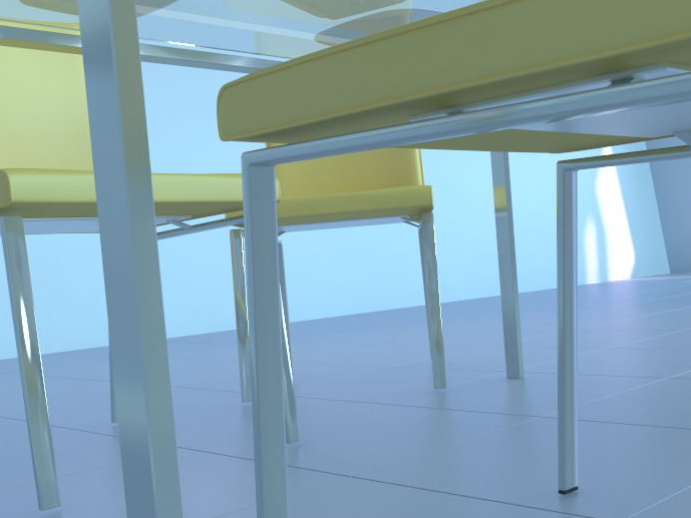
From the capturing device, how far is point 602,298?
4.04 meters

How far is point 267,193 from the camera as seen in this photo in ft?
2.05

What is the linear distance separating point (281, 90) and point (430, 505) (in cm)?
48

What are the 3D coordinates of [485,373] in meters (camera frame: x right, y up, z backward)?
(0.29, -0.24, -1.82)

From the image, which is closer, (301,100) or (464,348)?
(301,100)

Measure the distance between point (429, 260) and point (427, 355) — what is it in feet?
2.16

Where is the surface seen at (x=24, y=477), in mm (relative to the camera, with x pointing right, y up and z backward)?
(-424, -289, -1174)

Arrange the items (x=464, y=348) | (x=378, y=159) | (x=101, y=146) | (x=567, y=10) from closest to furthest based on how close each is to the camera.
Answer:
(x=567, y=10), (x=101, y=146), (x=378, y=159), (x=464, y=348)

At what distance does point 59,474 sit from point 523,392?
2.54ft

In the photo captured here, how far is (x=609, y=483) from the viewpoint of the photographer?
896mm

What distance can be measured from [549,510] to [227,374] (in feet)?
4.77

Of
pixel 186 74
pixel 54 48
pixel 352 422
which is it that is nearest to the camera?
pixel 54 48

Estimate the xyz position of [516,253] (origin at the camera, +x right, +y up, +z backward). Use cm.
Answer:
(100, 3, -518)

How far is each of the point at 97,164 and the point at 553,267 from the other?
5.12 metres

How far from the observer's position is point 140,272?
1.47 ft

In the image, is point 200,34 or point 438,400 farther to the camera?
point 438,400

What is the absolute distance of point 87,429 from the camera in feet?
5.01

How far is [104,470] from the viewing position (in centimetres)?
118

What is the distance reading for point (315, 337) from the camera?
313 cm

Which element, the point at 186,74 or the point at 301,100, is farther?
the point at 186,74

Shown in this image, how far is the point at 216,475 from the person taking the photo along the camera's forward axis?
3.57ft

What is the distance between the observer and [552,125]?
0.62m

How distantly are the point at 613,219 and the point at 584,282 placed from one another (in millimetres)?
552
